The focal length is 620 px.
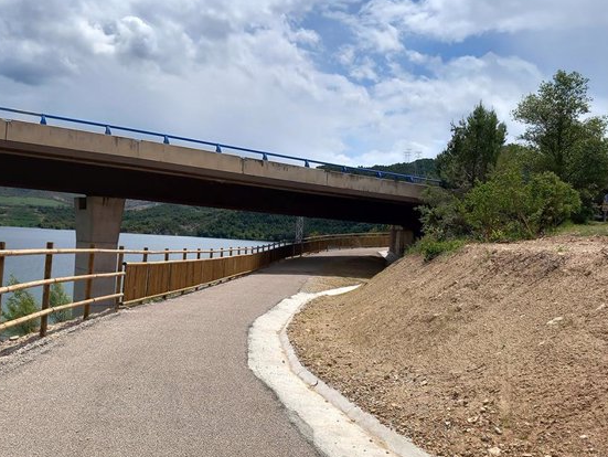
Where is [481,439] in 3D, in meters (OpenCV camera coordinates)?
(1.66, 1.98, 5.79)

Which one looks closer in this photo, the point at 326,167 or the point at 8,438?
the point at 8,438

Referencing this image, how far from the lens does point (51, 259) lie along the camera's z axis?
9811 millimetres

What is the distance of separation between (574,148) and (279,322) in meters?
26.6

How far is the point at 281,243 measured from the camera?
5081 centimetres

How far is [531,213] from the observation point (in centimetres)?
1549

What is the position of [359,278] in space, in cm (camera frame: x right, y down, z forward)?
(302, 275, 3406)

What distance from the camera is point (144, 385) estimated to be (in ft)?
23.9

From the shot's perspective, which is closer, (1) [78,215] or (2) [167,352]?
(2) [167,352]

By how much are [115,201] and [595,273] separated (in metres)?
32.5

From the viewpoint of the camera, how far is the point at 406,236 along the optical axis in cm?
5866

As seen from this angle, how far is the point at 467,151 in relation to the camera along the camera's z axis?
123 ft

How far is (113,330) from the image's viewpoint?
1113 cm

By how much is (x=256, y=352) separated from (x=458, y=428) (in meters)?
5.06

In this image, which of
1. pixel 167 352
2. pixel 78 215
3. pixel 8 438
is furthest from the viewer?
pixel 78 215

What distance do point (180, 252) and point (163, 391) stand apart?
13448 millimetres

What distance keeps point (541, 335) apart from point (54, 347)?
673 centimetres

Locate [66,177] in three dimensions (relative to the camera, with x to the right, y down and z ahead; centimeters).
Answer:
(-1290, -278, 3387)

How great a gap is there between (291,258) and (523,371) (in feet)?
145

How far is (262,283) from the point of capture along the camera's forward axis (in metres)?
26.8

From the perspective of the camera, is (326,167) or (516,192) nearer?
(516,192)

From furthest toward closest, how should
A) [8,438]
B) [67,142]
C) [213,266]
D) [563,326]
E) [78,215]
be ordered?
[78,215] → [67,142] → [213,266] → [563,326] → [8,438]

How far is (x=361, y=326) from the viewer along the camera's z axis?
492 inches
